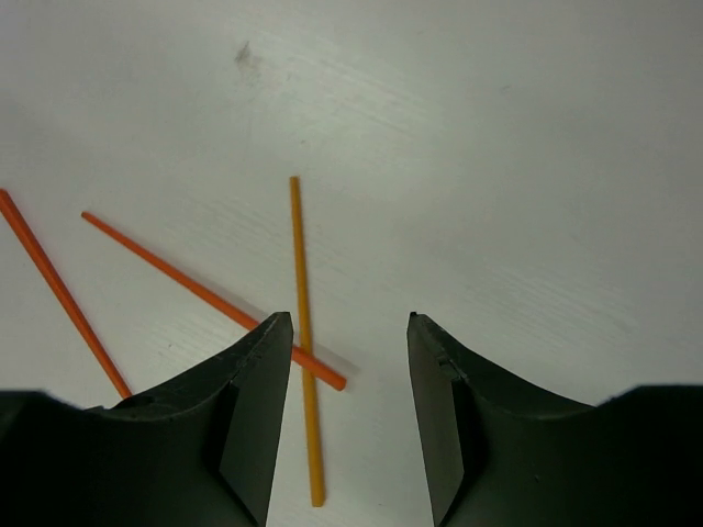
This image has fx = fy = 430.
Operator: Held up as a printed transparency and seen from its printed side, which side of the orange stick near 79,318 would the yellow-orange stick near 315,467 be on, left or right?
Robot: right
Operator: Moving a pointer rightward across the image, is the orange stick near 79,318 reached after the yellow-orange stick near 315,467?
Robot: no
